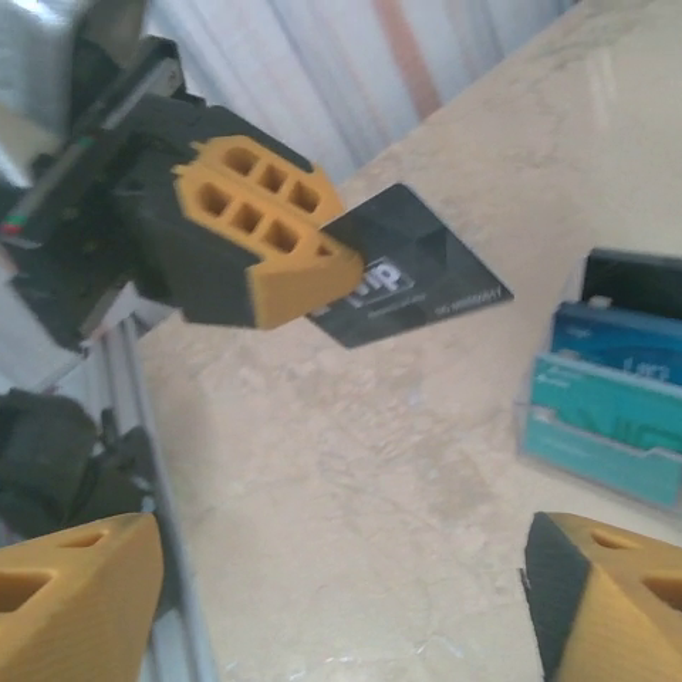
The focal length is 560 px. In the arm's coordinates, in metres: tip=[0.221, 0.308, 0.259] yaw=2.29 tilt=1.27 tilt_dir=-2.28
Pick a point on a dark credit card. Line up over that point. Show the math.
Dark credit card: at (425, 277)
Spot straight below the gripper: below the image
Gap right in the image: about 0.011 m
Gap up in the image: about 0.099 m
Image right, in the arm's axes = (cos(yaw), sin(yaw)) = (cos(2.29), sin(2.29)) = (-0.659, 0.752)
Image up, in the arm's axes = (-sin(yaw), cos(yaw)) = (-0.752, -0.659)
Move = gap right * image right + gap up * image up = 0.011 * (-0.659, 0.752) + 0.099 * (-0.752, -0.659) = (-0.082, -0.057) m
Goal = tip + move = (0.221, 0.308) + (-0.082, -0.057) = (0.139, 0.251) m
Length of the move = sqrt((-0.082)^2 + (-0.057)^2) = 0.100 m
Lined up already (within 0.02 m)? 0.100 >= 0.02, so no
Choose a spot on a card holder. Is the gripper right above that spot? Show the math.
Card holder: at (647, 439)
Spot straight below the gripper: below the image
Gap right in the image: about 0.072 m
Gap up in the image: about 0.125 m
Image right, in the arm's axes = (cos(yaw), sin(yaw)) = (cos(2.29), sin(2.29)) = (-0.659, 0.752)
Image up, in the arm's axes = (-sin(yaw), cos(yaw)) = (-0.752, -0.659)
Move = gap right * image right + gap up * image up = 0.072 * (-0.659, 0.752) + 0.125 * (-0.752, -0.659) = (-0.141, -0.028) m
Goal = tip + move = (0.221, 0.308) + (-0.141, -0.028) = (0.080, 0.280) m
Length of the move = sqrt((-0.141)^2 + (-0.028)^2) = 0.144 m
Lined up (within 0.02 m)? 0.144 >= 0.02, so no
